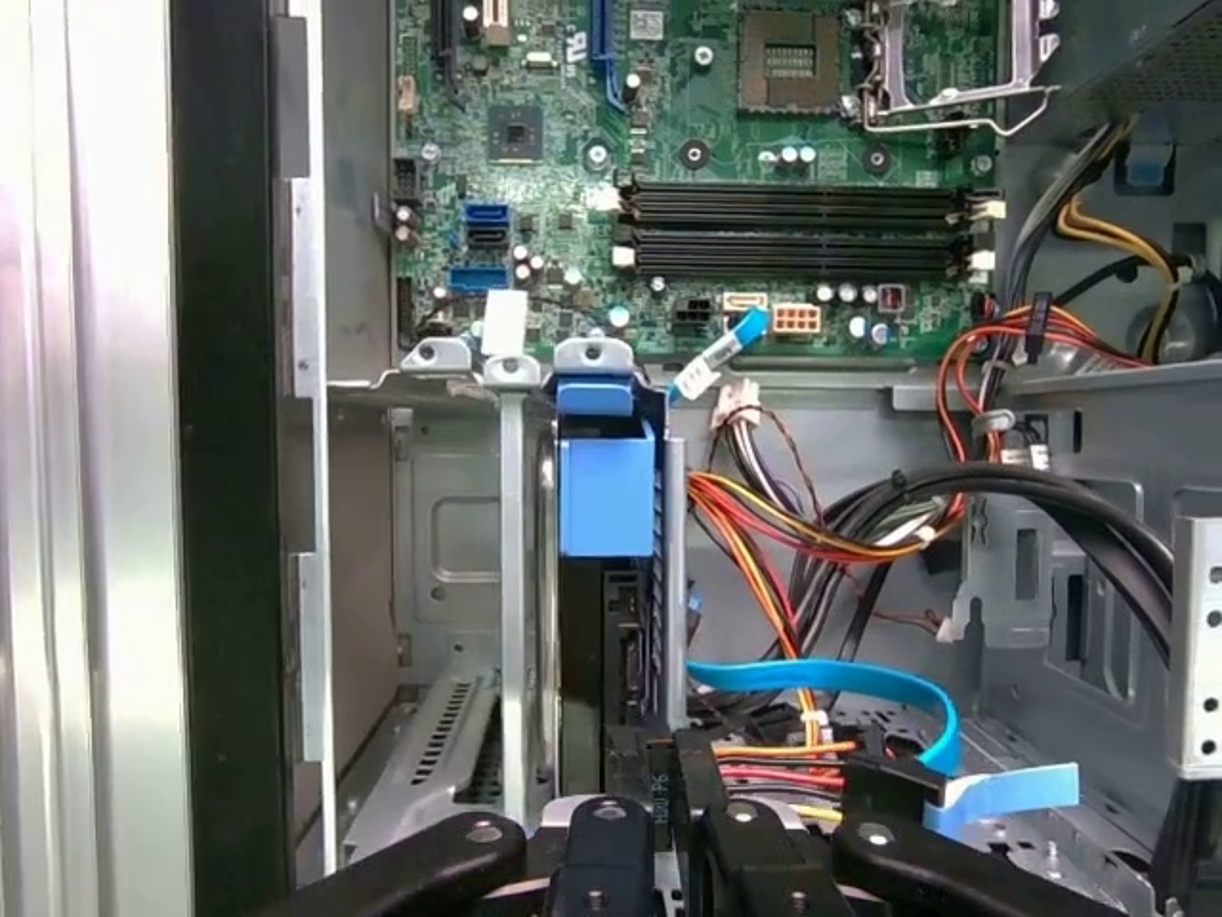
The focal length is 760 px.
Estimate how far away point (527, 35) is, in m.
0.297
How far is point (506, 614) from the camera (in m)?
0.172
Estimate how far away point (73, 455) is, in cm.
31.7
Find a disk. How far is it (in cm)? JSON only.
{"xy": [608, 488], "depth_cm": 16.8}
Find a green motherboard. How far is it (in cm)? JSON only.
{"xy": [764, 115], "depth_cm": 30.3}
